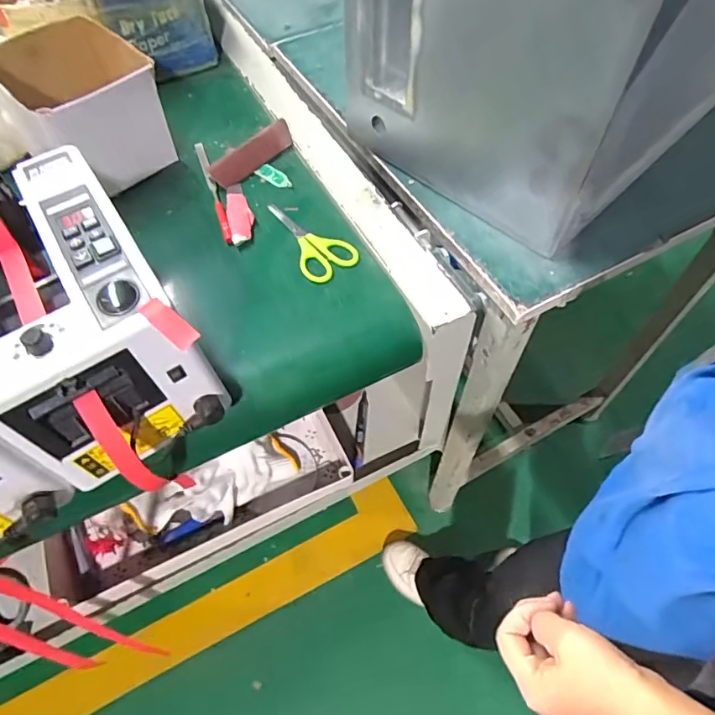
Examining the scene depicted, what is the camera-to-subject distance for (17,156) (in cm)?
60.6

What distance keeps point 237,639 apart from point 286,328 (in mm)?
791

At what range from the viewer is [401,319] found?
51.0 cm

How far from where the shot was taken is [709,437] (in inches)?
12.24

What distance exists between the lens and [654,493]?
32.6 centimetres

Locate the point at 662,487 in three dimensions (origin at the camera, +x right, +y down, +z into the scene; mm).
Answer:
(191, 82, 320)

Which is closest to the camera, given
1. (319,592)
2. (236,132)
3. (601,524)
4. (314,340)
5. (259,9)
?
(601,524)

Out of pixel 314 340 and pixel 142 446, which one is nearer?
pixel 142 446

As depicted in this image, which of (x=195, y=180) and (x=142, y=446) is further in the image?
(x=195, y=180)

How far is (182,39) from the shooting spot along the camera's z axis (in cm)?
69.8

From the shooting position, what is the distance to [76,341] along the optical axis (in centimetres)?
31.6

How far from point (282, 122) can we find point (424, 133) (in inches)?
6.97

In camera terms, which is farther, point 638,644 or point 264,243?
point 264,243

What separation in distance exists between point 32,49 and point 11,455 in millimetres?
475

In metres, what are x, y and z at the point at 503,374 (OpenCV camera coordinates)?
(0.181, 0.021, 0.635)

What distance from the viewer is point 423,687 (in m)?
0.95

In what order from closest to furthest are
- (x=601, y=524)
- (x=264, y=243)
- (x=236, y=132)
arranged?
1. (x=601, y=524)
2. (x=264, y=243)
3. (x=236, y=132)

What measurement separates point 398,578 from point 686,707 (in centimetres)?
79.5

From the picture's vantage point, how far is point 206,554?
66.0 cm

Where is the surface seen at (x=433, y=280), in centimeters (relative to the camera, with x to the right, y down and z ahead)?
(7.5, -7.6, 50.4)

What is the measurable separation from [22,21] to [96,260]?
498mm

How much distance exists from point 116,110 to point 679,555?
30.02 inches

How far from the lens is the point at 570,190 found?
460mm
